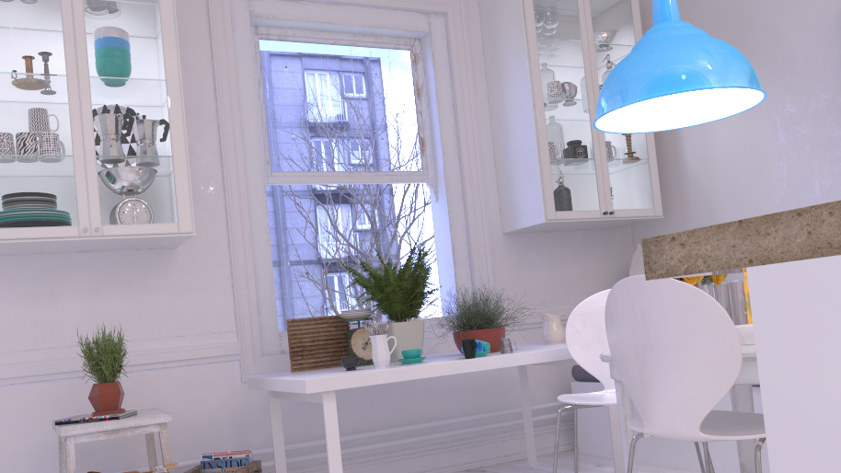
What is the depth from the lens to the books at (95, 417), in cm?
311.1
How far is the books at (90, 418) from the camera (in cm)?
311.0
